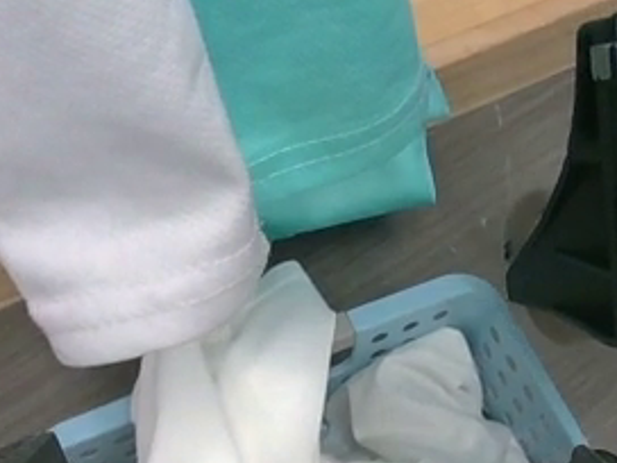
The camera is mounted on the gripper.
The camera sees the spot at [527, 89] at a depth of 550 mm.
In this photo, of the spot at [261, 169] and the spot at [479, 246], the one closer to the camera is the spot at [261, 169].
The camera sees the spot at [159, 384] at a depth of 332 mm.
